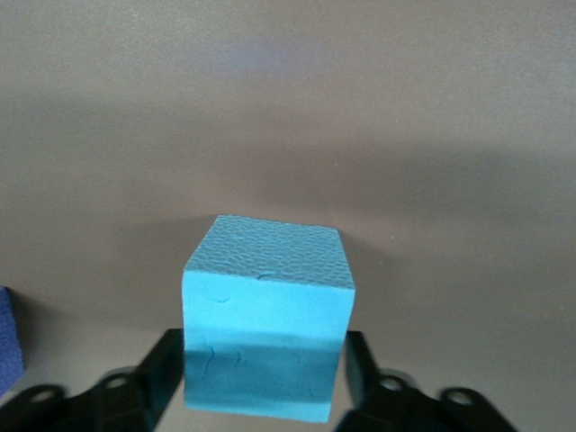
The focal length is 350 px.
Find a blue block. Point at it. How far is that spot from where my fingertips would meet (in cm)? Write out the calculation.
Where the fingertips would meet: at (267, 344), depth ≈ 16.4 cm
Blue block: at (268, 285), depth ≈ 12.0 cm
Forward = object depth - fingertip depth = 12.0 - 16.4 = -4.4 cm
Right of the fingertips ≈ 0.3 cm
Down from the fingertips ≈ -3.6 cm
Straight-line distance = sqrt(forward^2 + right^2 + down^2) = sqrt((-4.4)^2 + 0.3^2 + (-3.6)^2) = 5.7 cm
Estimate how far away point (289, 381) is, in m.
0.132
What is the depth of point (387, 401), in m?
0.101
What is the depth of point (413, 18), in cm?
14.1
